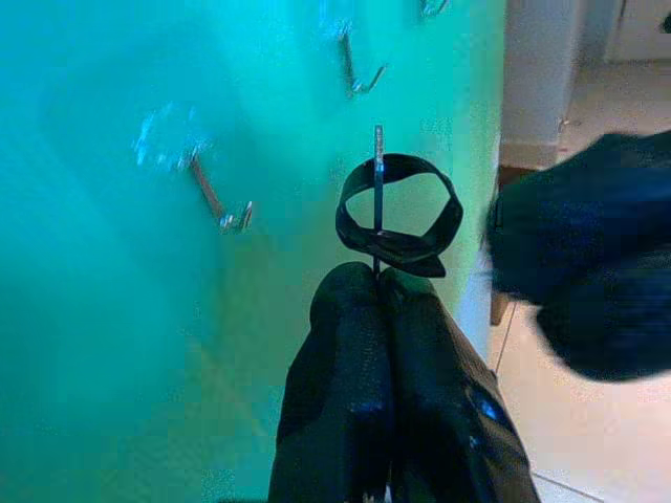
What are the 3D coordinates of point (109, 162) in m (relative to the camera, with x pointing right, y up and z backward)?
(-0.047, 0.018, -0.087)

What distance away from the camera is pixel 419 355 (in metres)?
0.065

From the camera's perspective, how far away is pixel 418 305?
0.076 m

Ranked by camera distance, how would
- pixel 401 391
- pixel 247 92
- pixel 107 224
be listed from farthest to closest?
pixel 247 92
pixel 107 224
pixel 401 391

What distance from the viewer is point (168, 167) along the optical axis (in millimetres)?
98

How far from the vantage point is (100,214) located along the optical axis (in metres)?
0.088

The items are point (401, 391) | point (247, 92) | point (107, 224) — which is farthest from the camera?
point (247, 92)

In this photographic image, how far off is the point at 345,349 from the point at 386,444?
0.015 meters

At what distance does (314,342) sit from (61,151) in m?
0.059

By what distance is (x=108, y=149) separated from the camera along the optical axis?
8.6 centimetres

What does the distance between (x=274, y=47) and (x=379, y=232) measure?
2.53 inches

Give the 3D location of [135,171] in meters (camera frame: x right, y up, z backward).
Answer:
(-0.044, 0.017, -0.092)

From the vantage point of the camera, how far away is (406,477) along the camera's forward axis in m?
0.062

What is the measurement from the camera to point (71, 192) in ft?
0.270

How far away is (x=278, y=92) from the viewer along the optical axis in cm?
12.7

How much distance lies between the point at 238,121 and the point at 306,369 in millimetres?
75

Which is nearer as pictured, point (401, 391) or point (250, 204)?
point (401, 391)

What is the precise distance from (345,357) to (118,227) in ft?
0.194

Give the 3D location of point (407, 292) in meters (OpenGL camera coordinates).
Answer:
(0.013, -0.008, -0.080)

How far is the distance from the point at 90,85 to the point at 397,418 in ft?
0.266

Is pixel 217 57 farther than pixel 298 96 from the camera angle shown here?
No

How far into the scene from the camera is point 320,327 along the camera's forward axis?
0.242ft
